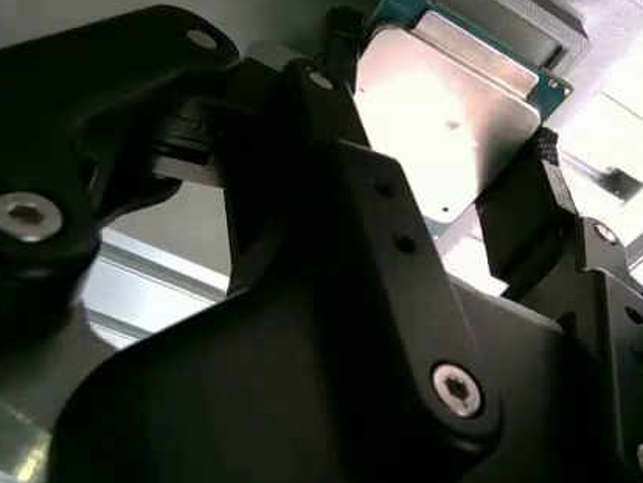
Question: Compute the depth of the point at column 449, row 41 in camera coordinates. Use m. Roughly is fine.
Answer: It's roughly 0.13 m from the lens.

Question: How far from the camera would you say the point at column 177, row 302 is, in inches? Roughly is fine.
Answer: Looks like 10 in.

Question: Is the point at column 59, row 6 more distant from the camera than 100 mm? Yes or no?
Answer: yes

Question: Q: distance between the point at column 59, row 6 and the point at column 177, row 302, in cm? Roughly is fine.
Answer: I get 12 cm.

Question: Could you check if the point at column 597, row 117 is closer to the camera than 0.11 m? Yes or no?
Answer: no

